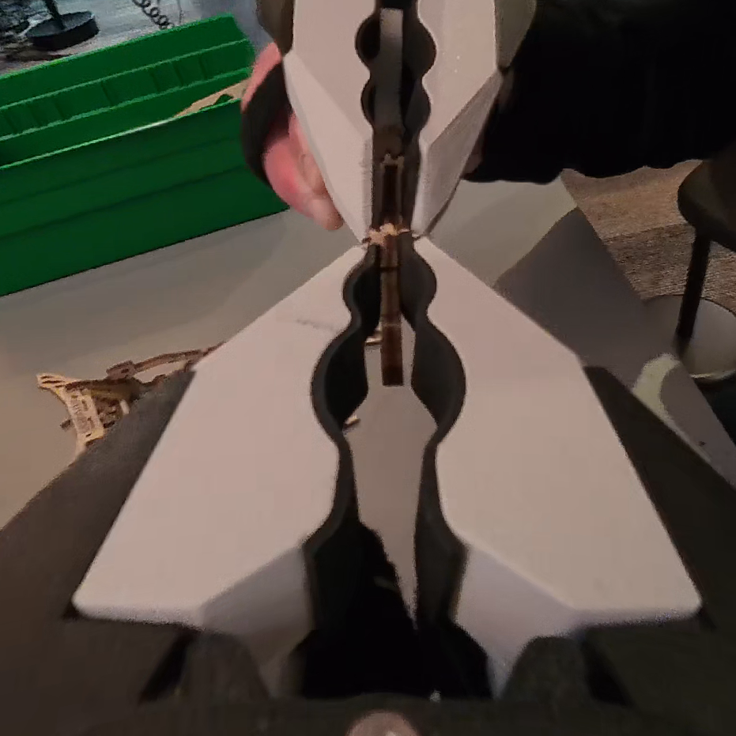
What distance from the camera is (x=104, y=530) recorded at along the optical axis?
0.074 meters

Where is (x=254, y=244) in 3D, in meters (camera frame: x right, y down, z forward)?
(-0.086, -0.098, 0.488)

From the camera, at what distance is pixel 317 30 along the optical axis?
0.581 ft

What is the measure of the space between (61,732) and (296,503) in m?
0.030

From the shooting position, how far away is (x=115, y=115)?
1.974 ft

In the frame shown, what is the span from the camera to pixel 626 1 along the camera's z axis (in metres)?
0.330

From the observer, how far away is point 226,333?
0.424 m

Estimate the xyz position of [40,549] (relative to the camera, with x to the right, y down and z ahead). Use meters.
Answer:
(-0.035, 0.019, 0.072)

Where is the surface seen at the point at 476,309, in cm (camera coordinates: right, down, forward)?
(1.9, -1.0, 10.7)

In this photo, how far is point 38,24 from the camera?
137.67 inches

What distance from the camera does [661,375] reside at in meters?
0.331

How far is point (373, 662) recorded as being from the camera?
0.868 feet

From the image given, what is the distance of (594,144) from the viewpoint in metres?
0.343
